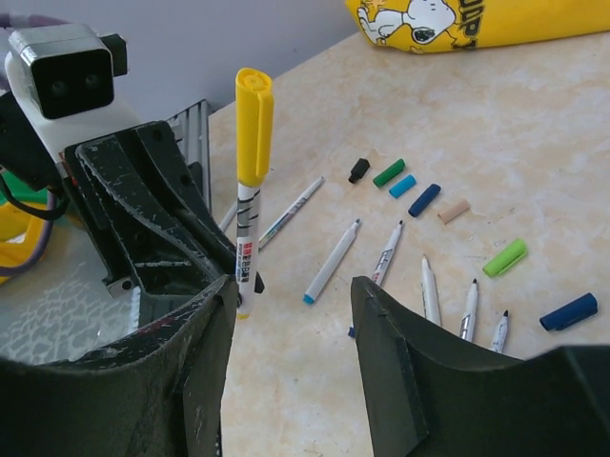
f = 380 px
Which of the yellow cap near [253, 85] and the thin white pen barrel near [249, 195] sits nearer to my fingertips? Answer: the thin white pen barrel
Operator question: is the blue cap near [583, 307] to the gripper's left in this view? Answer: no
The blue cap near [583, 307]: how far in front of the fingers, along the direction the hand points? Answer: 55mm
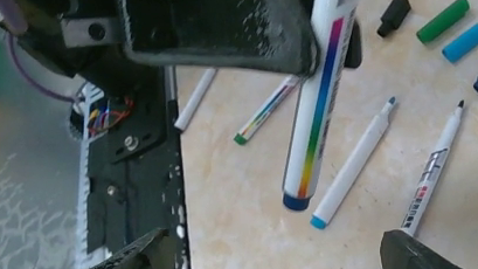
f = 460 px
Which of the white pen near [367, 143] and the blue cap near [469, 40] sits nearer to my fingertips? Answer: the white pen
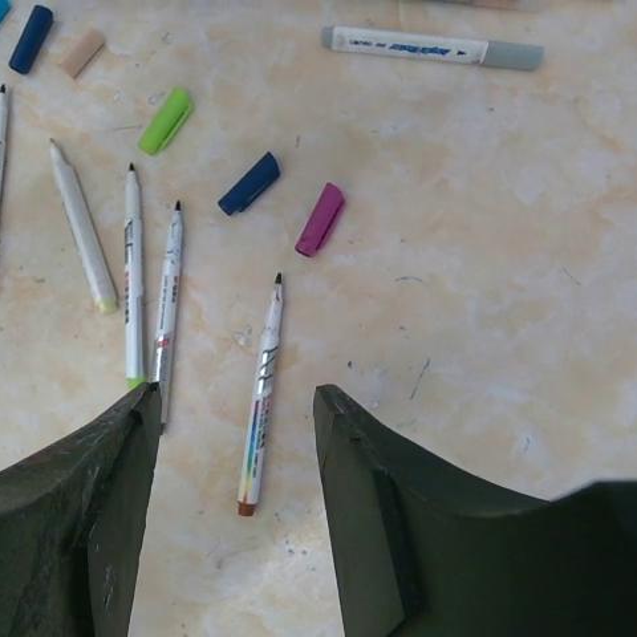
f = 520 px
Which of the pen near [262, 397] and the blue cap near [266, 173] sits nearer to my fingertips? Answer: the pen
